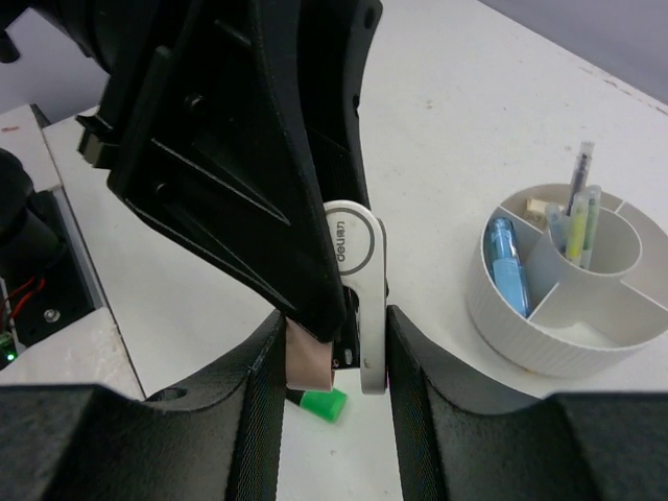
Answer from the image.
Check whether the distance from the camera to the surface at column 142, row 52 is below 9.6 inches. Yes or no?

Yes.

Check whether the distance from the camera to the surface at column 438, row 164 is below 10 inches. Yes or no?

No.

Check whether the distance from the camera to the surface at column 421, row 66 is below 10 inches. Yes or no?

No.

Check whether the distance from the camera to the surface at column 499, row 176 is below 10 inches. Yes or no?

No.

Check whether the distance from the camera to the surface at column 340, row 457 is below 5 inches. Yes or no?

No.

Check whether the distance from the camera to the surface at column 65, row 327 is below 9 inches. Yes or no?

No.

